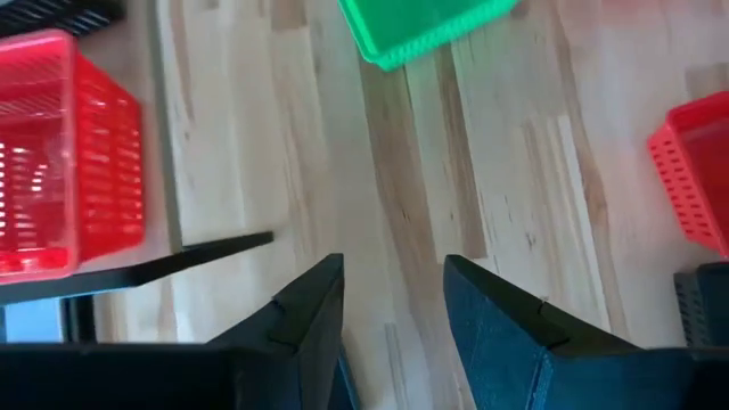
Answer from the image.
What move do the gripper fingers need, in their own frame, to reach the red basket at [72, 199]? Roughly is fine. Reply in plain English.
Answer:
To get to the red basket at [72, 199]: 141 mm to the left, 4 mm up and 57 mm forward.
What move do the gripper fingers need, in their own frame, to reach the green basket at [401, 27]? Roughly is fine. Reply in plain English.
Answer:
To get to the green basket at [401, 27]: 22 mm to the right, 98 mm up and 292 mm forward.
